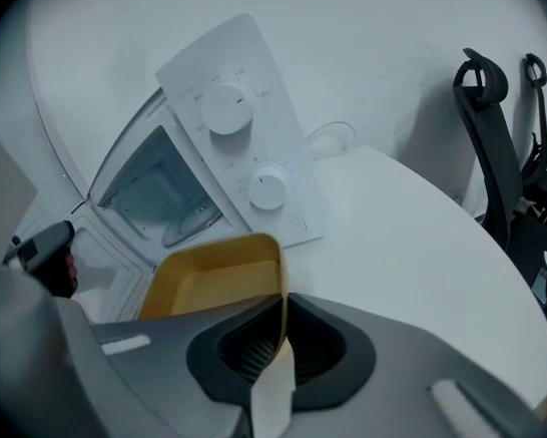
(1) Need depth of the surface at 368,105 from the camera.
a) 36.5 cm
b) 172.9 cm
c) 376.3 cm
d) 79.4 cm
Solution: a
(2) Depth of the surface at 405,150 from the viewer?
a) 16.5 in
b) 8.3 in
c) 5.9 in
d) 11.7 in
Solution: a
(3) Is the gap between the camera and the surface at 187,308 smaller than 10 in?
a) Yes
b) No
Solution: a
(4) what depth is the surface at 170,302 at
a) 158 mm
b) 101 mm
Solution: a
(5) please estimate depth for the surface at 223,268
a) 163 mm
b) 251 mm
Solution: a
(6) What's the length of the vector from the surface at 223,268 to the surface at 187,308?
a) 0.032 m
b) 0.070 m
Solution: b
